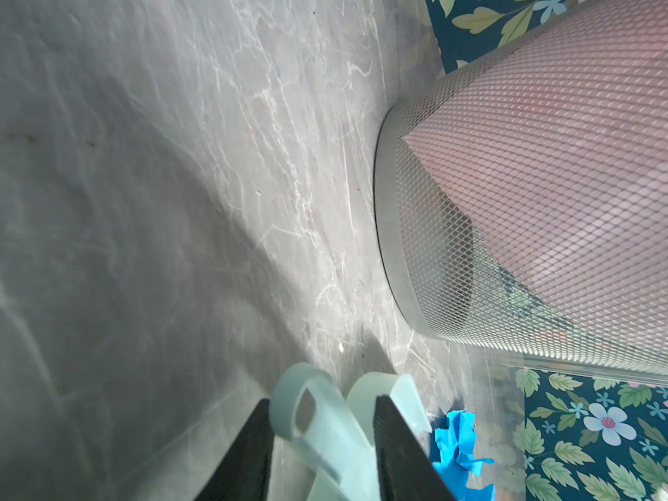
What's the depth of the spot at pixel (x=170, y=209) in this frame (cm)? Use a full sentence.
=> Measured from the camera, the spot at pixel (x=170, y=209) is 9.4 cm away.
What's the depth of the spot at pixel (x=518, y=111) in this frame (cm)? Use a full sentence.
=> Measured from the camera, the spot at pixel (x=518, y=111) is 15.6 cm away.
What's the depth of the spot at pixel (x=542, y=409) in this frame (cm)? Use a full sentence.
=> Measured from the camera, the spot at pixel (x=542, y=409) is 78.1 cm away.
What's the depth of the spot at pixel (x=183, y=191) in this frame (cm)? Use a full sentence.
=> Measured from the camera, the spot at pixel (x=183, y=191) is 9.8 cm away.
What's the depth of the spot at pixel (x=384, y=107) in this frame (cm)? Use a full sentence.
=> Measured from the camera, the spot at pixel (x=384, y=107) is 23.4 cm away.
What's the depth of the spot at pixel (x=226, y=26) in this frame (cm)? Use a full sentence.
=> Measured from the camera, the spot at pixel (x=226, y=26) is 11.8 cm away.
